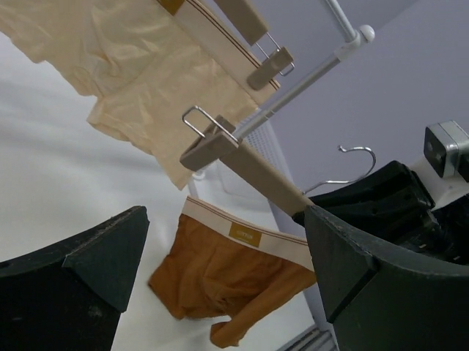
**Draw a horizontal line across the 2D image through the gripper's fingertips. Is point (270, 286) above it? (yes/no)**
No.

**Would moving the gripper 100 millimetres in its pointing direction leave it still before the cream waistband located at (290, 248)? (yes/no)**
No.

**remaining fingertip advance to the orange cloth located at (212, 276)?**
Approximately 3.3 inches.

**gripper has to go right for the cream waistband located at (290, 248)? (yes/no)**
Yes.

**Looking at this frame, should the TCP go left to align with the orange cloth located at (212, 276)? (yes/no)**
Yes.

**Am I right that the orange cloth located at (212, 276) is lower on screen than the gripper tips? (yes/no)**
Yes.

